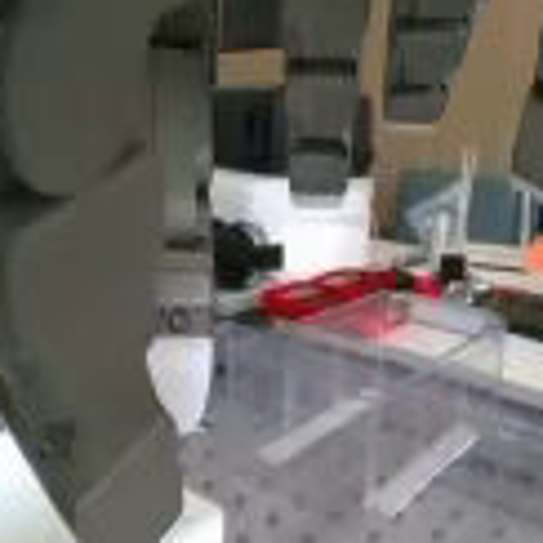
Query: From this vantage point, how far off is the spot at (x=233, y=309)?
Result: Approximately 41.1 inches.
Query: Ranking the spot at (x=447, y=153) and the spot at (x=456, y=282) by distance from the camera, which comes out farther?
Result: The spot at (x=447, y=153).
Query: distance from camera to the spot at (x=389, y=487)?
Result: Approximately 13.6 inches.
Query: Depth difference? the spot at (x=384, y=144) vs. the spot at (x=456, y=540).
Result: Approximately 109.5 inches.
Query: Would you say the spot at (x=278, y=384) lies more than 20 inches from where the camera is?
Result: No.
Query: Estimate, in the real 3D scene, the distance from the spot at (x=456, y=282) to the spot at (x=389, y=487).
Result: Approximately 33.9 inches.
